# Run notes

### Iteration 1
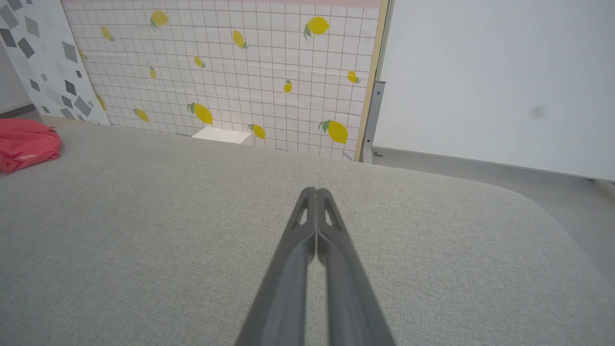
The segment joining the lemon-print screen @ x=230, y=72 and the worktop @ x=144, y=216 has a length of 741 millimetres.

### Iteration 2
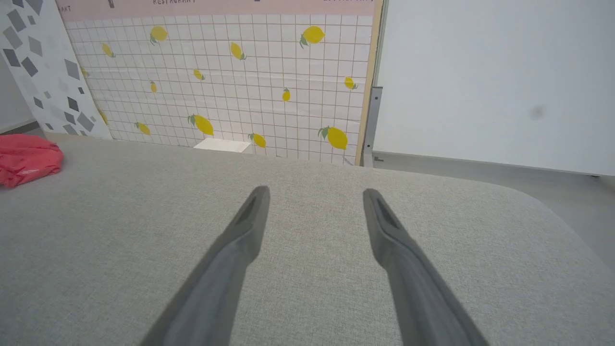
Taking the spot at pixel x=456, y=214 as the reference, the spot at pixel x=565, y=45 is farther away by 450 millimetres.
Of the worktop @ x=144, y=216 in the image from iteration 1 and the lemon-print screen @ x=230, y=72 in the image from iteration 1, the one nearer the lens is the worktop.
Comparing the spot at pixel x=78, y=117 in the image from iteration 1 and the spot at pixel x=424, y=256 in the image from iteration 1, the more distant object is the spot at pixel x=78, y=117 in the image from iteration 1.

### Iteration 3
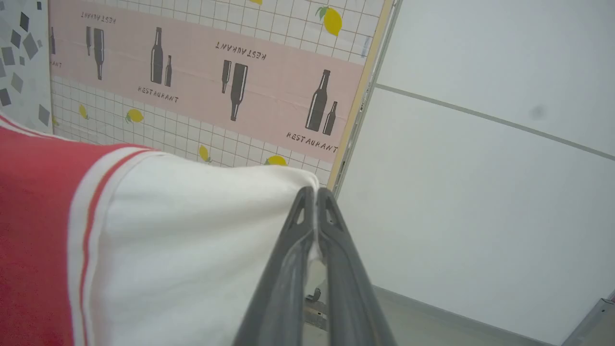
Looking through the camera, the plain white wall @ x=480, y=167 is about 853 millimetres away.
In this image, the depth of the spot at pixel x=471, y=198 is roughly 885 millimetres.
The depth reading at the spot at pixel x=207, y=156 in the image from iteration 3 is 863 millimetres.
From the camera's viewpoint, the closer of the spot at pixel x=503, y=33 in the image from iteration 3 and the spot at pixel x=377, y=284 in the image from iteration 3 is the spot at pixel x=503, y=33 in the image from iteration 3.

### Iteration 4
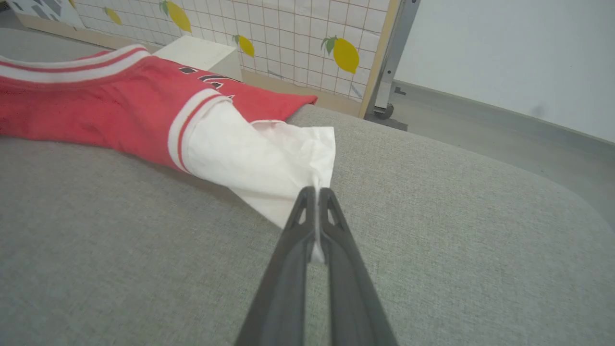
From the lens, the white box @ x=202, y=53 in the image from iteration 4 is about 755 millimetres away.
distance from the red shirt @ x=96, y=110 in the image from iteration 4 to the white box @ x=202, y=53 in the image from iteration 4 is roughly 654 millimetres
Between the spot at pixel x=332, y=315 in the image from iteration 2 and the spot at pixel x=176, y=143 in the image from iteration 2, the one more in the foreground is the spot at pixel x=332, y=315 in the image from iteration 2.
